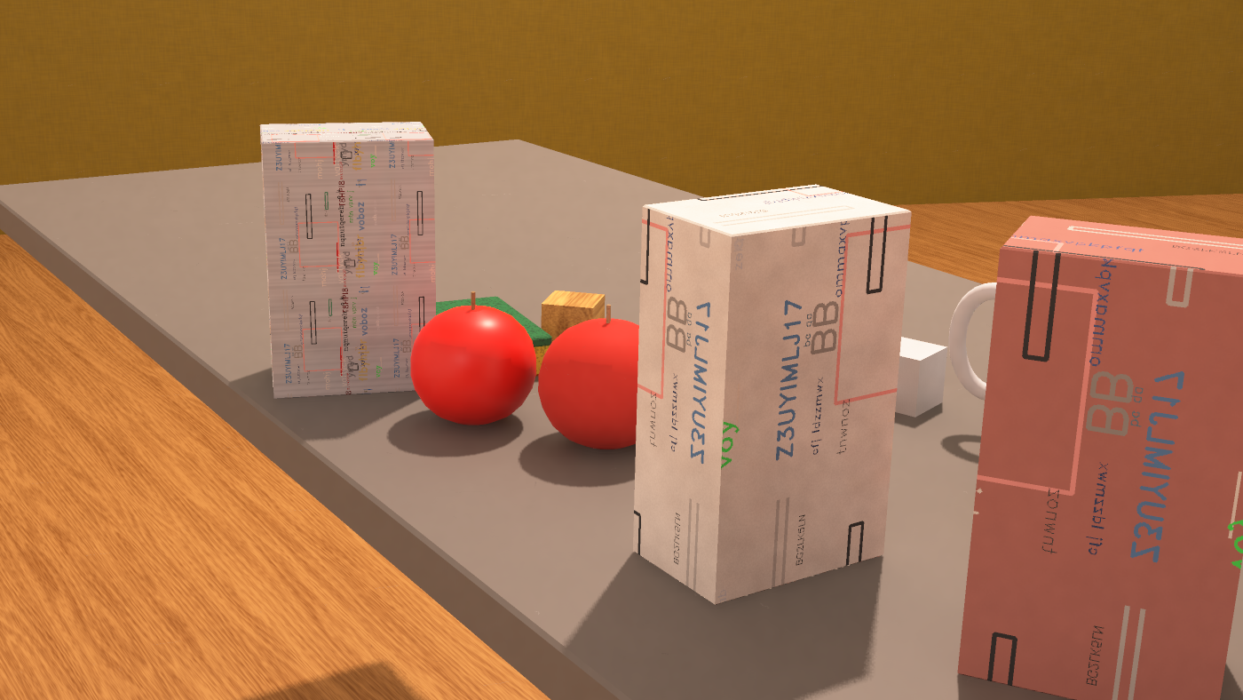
Could you estimate how far pixel [1217, 649] is from the camera?
1) 0.30 m
2) 0.58 m
Answer:
2
Could you estimate how far the box at [347, 254] is from the camera?
1) 0.91 m
2) 0.48 m
Answer:
1
Could you estimate how far pixel [552, 388] is from the camera?
1) 0.50 m
2) 0.83 m
Answer:
2
Could you estimate how far pixel [1206, 351] is from the camera?
1) 0.55 m
2) 1.17 m
3) 0.81 m
4) 0.38 m
Answer:
1
